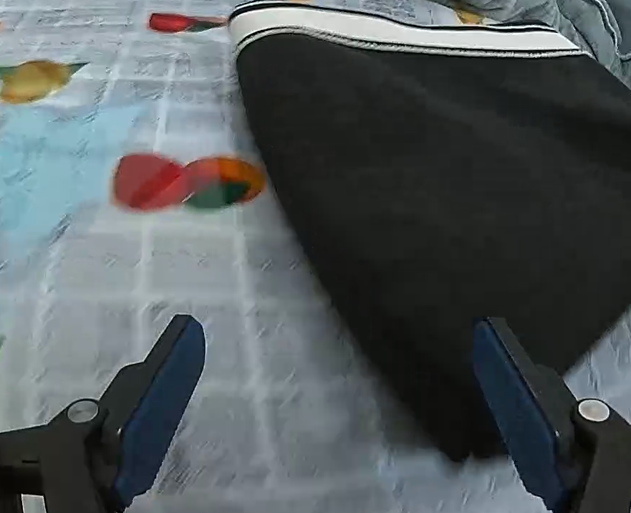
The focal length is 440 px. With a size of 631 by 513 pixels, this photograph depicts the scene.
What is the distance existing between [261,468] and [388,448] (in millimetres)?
48

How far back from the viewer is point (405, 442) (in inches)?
6.16

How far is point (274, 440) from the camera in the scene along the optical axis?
14.6 centimetres

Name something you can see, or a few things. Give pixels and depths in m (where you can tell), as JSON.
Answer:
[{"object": "folded pants", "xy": [461, 203]}, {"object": "bed", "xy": [74, 254], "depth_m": 0.174}]

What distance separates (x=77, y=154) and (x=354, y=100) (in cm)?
15.3

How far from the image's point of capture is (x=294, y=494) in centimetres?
13.6

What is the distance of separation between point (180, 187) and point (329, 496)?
160mm

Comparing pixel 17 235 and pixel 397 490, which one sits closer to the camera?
pixel 397 490

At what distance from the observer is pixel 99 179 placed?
206mm

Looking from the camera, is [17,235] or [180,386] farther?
[17,235]

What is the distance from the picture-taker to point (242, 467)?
0.452ft

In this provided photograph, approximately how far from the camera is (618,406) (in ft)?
0.61

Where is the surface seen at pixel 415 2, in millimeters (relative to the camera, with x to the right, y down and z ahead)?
(130, -331, 500)

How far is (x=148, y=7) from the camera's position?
0.37m

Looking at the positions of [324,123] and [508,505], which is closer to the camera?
[508,505]

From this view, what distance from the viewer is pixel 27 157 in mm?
203

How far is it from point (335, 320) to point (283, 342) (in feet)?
0.08

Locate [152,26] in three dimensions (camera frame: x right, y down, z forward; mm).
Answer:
(-155, -207, 348)
